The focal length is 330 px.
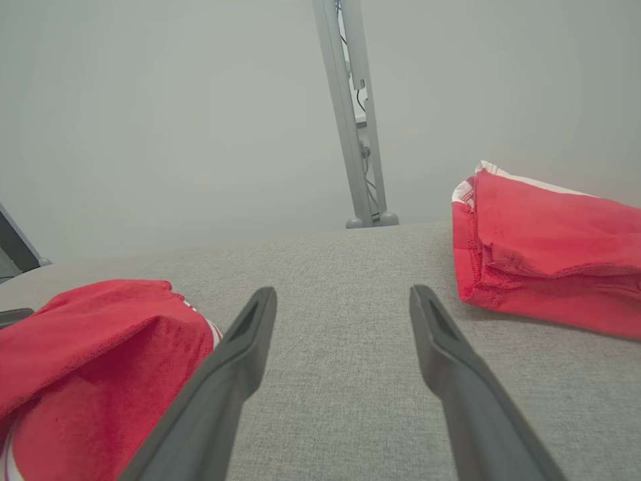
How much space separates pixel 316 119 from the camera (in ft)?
2.131

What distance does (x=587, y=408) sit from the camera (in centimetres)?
15.8

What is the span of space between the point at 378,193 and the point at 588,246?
0.515m

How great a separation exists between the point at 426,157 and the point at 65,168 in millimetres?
844

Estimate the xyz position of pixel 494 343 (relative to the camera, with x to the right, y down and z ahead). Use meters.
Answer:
(0.110, 0.065, 0.204)

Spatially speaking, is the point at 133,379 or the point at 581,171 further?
the point at 581,171

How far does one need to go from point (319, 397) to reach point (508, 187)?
23.6 cm

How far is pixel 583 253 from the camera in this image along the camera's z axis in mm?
199

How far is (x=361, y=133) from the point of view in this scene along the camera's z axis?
655mm

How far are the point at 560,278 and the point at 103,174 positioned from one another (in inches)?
36.35

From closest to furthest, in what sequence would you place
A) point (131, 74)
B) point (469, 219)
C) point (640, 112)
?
point (469, 219)
point (640, 112)
point (131, 74)

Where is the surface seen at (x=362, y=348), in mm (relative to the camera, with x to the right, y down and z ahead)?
(29, 74, 227)

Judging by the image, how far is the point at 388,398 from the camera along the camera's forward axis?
0.190 metres

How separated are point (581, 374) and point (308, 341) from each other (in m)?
0.169

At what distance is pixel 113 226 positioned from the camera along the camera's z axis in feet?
2.924

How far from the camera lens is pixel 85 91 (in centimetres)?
70.6

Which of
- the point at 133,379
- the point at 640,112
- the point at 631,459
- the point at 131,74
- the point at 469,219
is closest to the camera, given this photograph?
the point at 631,459

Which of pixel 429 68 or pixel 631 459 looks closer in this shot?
pixel 631 459

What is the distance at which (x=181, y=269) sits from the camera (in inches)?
16.32

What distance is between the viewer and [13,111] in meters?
0.762

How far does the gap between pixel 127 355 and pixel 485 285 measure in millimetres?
225

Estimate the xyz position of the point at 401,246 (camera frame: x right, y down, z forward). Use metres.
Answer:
(0.085, 0.006, 0.345)
